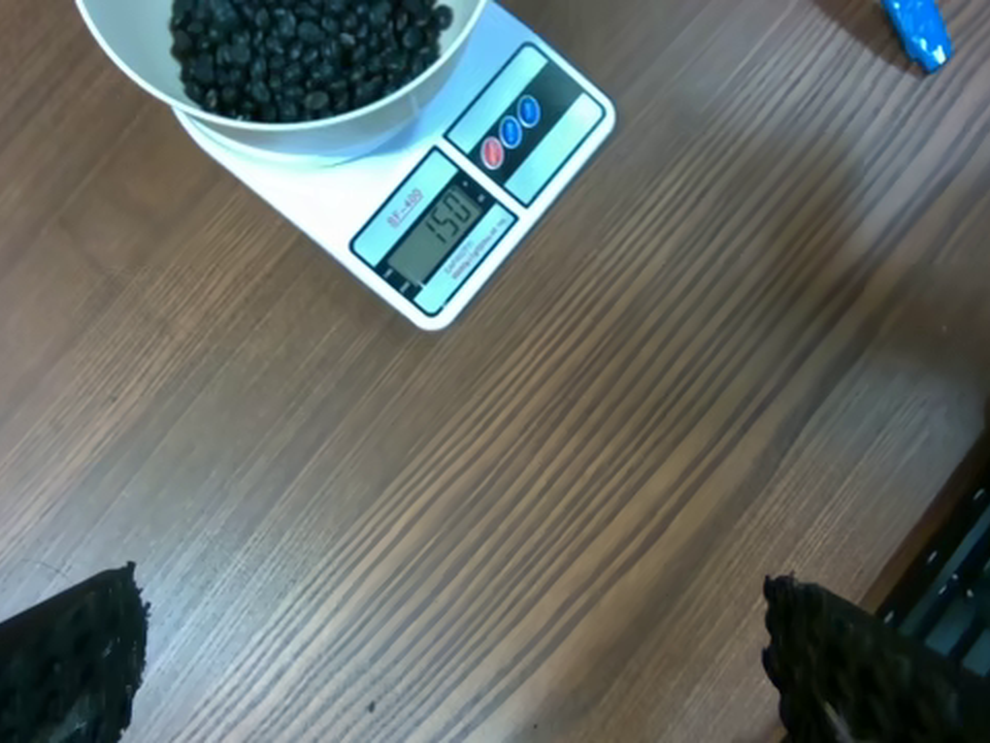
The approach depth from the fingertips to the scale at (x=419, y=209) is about 25.7 centimeters.
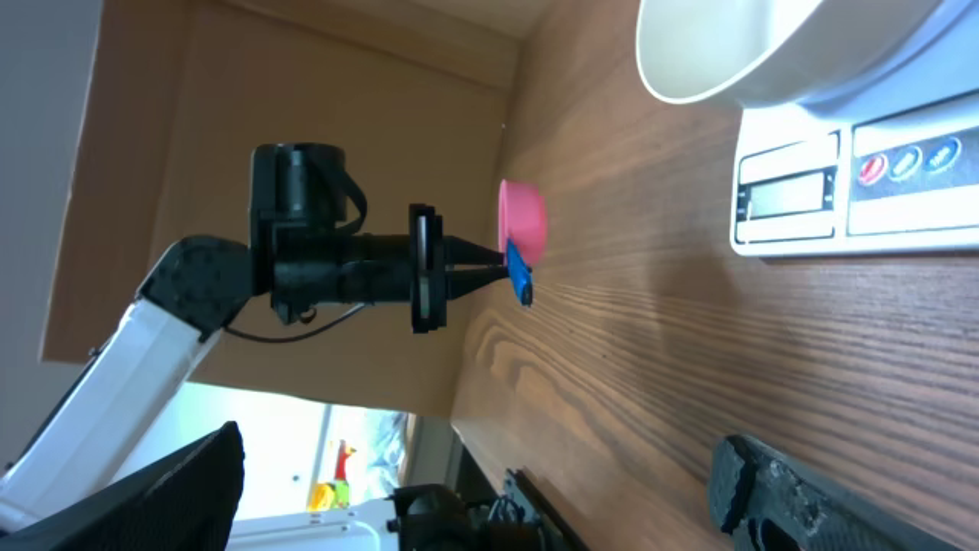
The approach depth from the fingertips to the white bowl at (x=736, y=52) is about 25.5 centimeters.
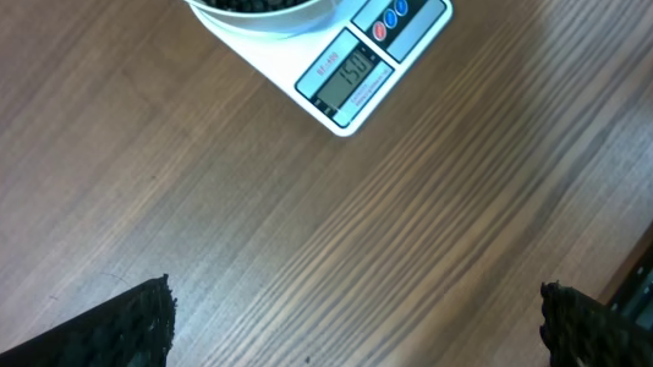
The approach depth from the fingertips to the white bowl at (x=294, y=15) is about 20.0 centimeters.
